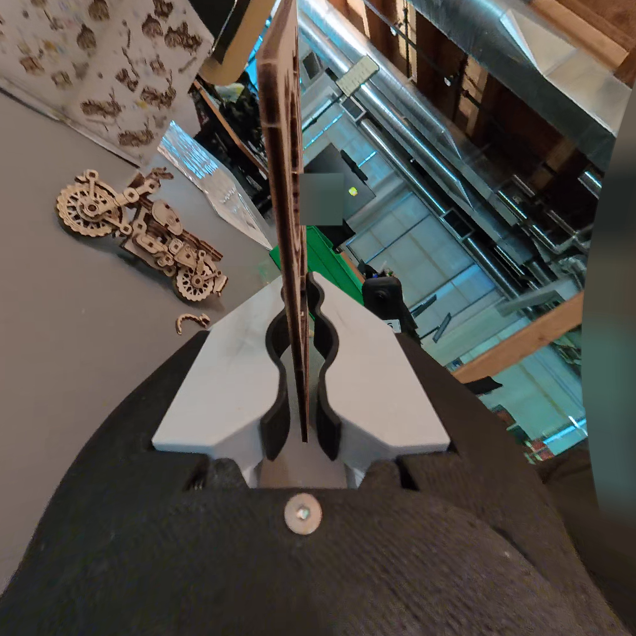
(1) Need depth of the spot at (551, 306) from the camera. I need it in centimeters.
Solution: ~450.4 centimeters
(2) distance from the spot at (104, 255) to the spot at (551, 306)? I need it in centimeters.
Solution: ~550.8 centimeters
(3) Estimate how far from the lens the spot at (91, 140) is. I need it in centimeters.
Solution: ~28.7 centimeters
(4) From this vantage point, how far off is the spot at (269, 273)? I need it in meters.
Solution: ~0.519 meters
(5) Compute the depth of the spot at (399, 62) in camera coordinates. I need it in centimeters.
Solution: ~468.0 centimeters
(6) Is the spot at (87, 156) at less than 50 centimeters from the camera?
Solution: yes
